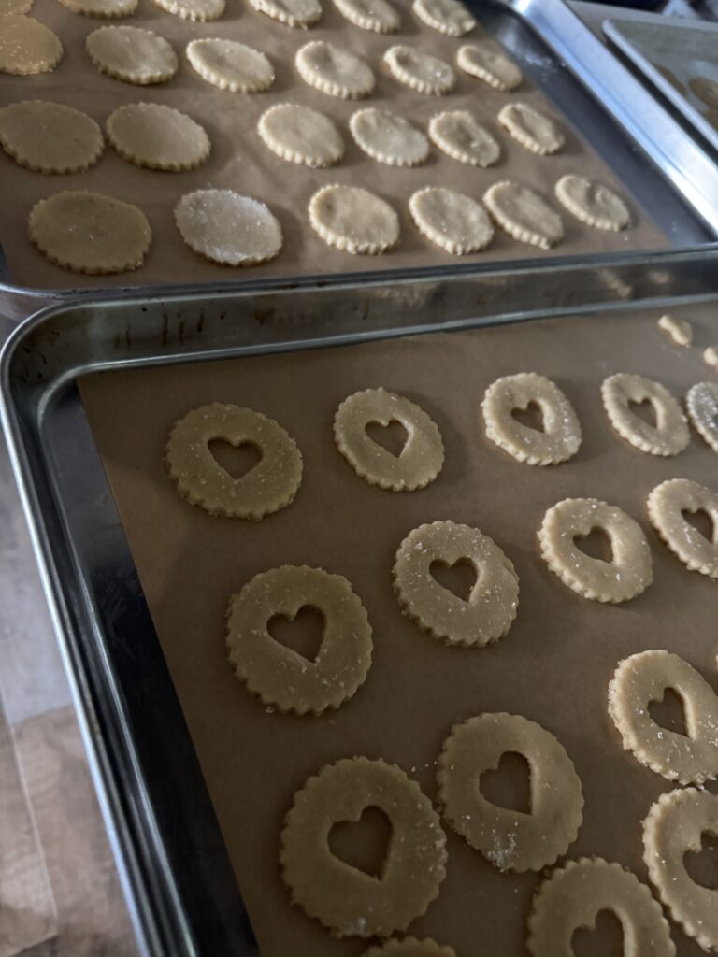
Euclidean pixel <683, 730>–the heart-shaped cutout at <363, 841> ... 5.4 inches
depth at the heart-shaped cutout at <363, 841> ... 15.0 inches
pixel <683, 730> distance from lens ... 17.3 inches
